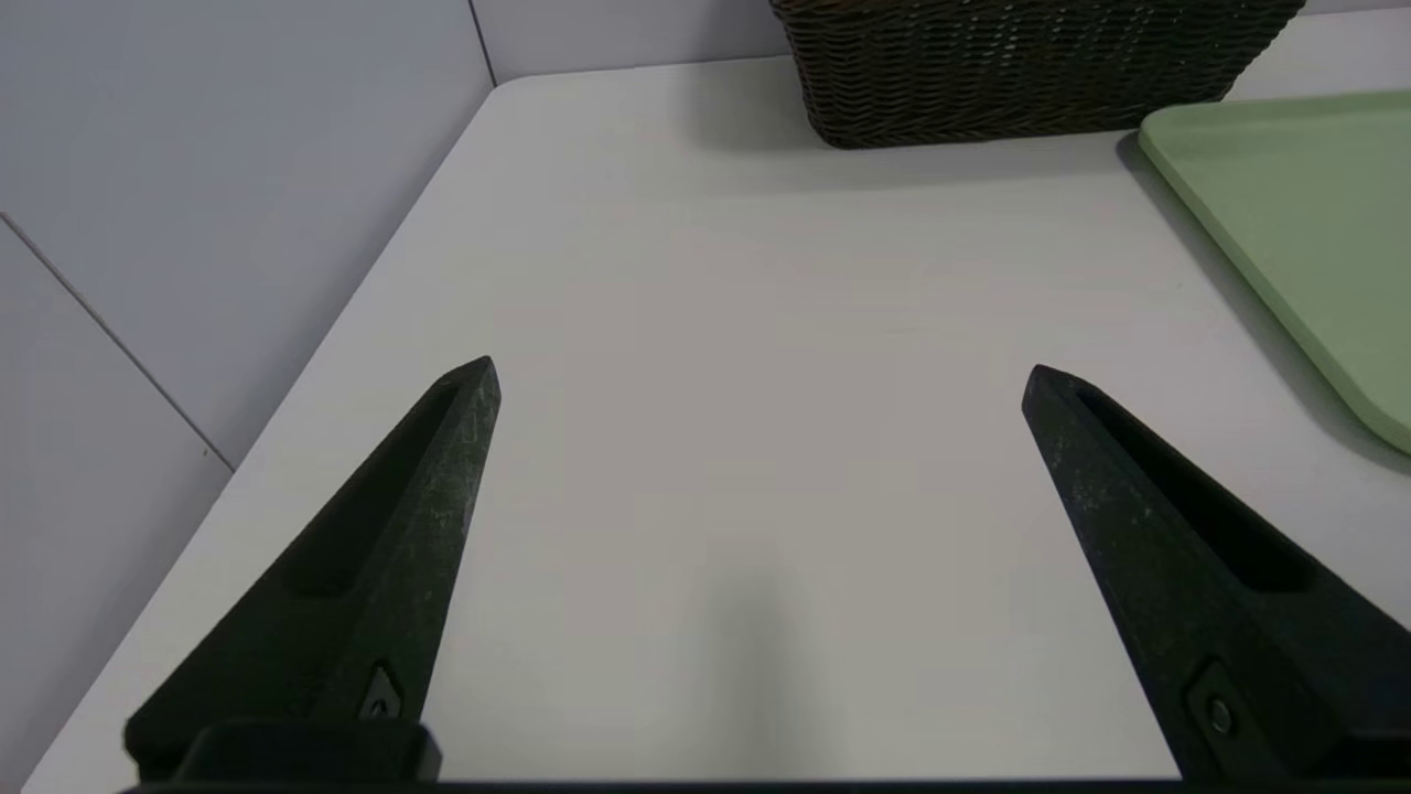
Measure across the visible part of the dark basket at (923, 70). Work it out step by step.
True span ≈ 23.9 cm
Opposite edges: (799, 73), (1239, 73)
Span in pixels = 1239 − 799 = 440 px
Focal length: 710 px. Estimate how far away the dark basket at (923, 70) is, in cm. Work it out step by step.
Depth = focal length × true span ÷ span in pixels = 710 × 23.9 ÷ 440 = 38.6 cm
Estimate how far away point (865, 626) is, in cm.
21.6
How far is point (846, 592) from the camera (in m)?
0.225
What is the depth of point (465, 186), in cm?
45.0
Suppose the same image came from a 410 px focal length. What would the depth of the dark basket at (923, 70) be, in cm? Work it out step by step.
Depth = focal length × true span ÷ span in pixels = 410 × 23.9 ÷ 440 = 22.3 cm
